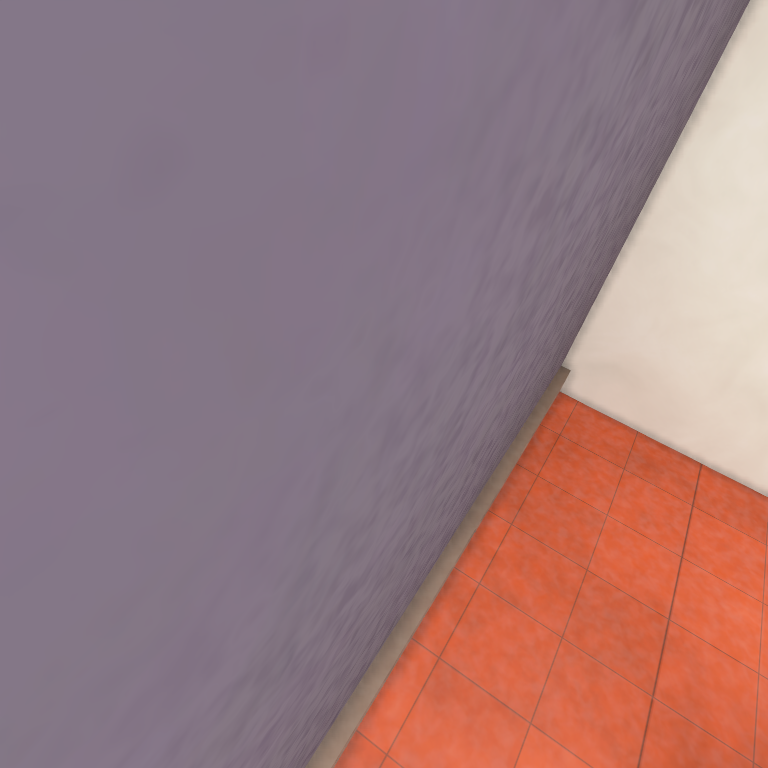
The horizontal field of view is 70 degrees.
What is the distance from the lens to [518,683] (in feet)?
5.340

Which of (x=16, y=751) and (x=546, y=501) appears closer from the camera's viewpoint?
(x=16, y=751)

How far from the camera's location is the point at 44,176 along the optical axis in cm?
11.3

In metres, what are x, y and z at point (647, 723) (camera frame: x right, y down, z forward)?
(0.780, 1.005, 1.608)

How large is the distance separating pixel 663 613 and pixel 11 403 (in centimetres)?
219.9

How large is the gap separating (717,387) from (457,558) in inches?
54.93

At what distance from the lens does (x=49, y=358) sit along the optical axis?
136mm

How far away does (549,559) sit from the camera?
1.969 meters

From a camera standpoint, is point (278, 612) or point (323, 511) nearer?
point (323, 511)

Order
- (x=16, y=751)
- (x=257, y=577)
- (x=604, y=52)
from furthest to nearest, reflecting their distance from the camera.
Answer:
1. (x=604, y=52)
2. (x=257, y=577)
3. (x=16, y=751)

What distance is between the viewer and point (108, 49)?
0.368ft

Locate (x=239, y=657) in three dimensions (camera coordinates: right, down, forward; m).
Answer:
(-0.106, 0.200, 0.398)

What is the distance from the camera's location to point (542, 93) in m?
0.370

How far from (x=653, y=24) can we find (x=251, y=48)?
2.022 ft

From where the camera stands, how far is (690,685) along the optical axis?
5.629 ft

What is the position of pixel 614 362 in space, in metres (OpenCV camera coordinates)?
(1.050, -0.098, 2.474)

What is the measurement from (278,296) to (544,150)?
0.331 m

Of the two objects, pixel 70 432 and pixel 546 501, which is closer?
pixel 70 432

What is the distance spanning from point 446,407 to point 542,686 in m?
1.405

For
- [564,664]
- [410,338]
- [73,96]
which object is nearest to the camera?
[73,96]

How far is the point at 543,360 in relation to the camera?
59.51 inches

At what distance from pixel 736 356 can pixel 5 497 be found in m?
2.546

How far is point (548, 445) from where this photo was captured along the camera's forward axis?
7.893 ft
